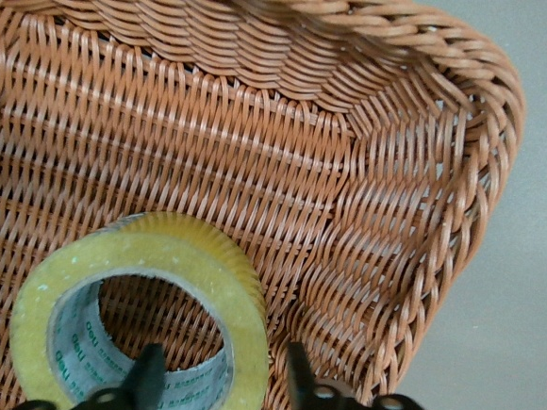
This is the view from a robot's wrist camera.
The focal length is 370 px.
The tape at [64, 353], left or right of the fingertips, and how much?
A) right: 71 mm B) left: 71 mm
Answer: B) left: 71 mm
